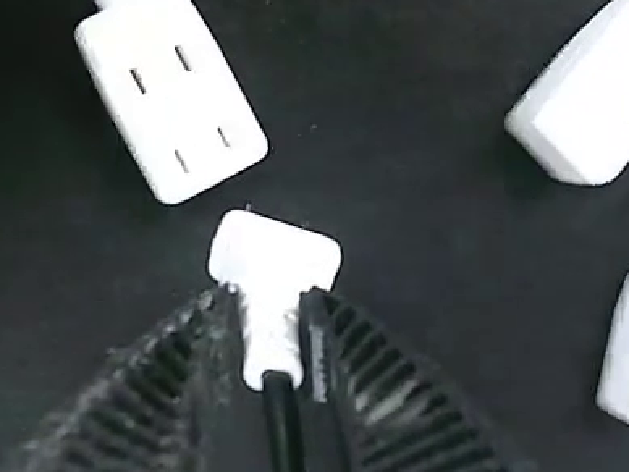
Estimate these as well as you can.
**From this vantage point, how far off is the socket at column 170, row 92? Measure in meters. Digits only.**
0.171

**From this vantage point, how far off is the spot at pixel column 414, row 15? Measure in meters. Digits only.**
0.200

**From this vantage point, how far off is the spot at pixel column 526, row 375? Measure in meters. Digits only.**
0.234

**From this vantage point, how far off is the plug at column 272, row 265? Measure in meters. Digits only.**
0.141

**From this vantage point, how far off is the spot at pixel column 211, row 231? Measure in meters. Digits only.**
0.201

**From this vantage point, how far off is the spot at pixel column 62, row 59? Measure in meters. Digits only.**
0.183

